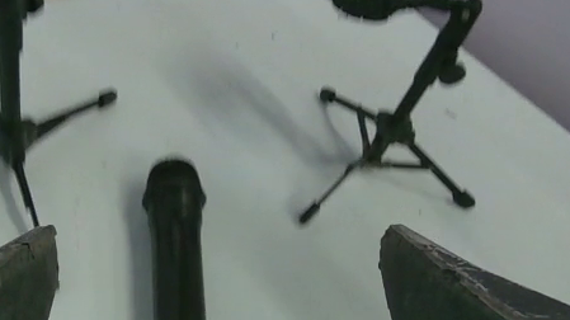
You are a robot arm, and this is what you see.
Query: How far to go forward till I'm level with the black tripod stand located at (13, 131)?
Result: approx. 8.2 inches
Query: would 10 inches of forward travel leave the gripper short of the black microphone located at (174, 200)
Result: no
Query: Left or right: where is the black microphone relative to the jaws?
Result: left
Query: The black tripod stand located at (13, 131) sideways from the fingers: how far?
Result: 6.3 inches to the left
